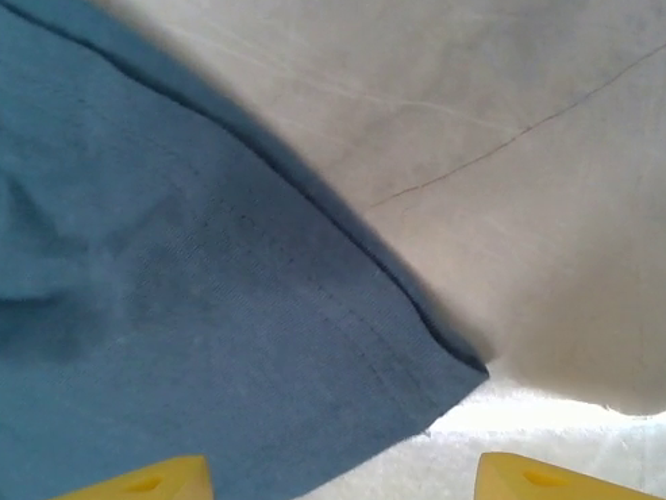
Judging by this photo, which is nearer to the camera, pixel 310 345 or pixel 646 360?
pixel 646 360

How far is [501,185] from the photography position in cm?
9.4

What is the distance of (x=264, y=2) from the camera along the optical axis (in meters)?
0.100

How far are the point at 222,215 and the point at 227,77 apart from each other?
29 millimetres

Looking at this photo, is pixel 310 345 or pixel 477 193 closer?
pixel 477 193

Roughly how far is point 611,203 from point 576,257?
0.011 meters

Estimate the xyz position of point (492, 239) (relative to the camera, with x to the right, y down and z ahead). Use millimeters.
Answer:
(29, -2, 97)

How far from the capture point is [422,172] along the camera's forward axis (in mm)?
99

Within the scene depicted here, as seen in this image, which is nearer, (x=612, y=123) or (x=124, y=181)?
(x=612, y=123)

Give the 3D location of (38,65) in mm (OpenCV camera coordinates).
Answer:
(-68, -43, 125)

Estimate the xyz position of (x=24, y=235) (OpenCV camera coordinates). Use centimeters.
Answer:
(-8.5, -0.4, 14.7)

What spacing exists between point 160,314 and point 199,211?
32 millimetres

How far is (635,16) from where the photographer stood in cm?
7.9

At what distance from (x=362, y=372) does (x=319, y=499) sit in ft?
0.146

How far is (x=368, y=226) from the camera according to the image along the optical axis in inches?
4.20

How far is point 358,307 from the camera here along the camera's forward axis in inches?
4.47

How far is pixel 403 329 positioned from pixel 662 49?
6.5cm

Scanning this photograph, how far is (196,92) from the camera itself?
0.367 feet

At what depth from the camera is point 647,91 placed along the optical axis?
0.081m

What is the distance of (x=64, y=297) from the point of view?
0.478 ft

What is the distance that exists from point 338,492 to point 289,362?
0.126ft
